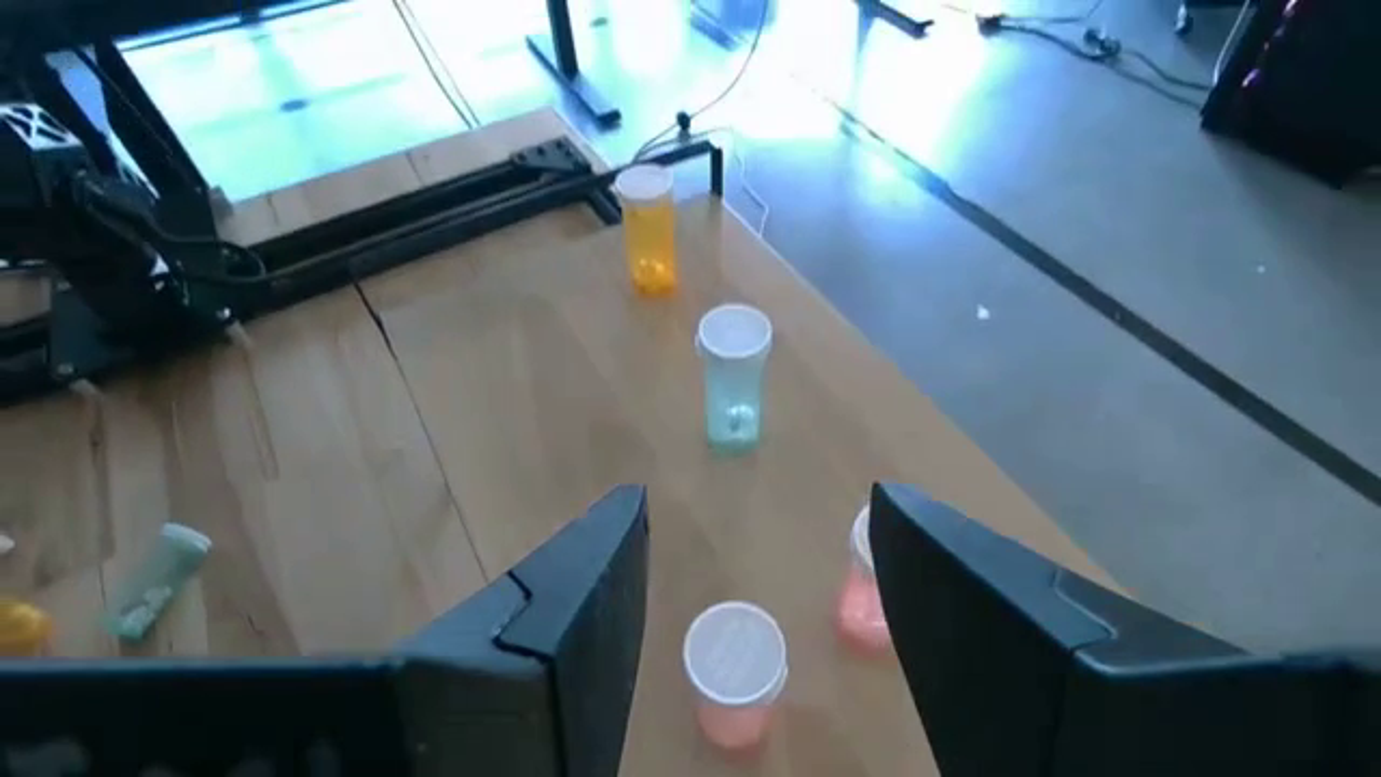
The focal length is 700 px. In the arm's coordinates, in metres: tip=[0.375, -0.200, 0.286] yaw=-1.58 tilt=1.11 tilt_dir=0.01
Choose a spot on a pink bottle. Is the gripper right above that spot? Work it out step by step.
Pink bottle: pixel (736, 639)
Going straight down, the gripper lands at: (758, 699)
Error right in the image ~ -0.004 m
Error up in the image ~ 0.015 m
Image right, in the arm's axes = (cos(yaw), sin(yaw)) = (cos(-1.58), sin(-1.58)) = (-0.009, -1.000)
Image up, in the arm's axes = (-sin(yaw), cos(yaw)) = (1.000, -0.009)
Move = error right * image right + error up * image up = -0.004 * (-0.009, -1.000) + 0.015 * (1.000, -0.009) = (0.015, 0.004) m
Target = tip + move = (0.375, -0.200) + (0.015, 0.004) = (0.390, -0.196) m
Distance to move = sqrt(0.015**2 + 0.004**2) = 0.016 m
Lined up (within 0.02 m)? 0.016 < 0.02, so yes
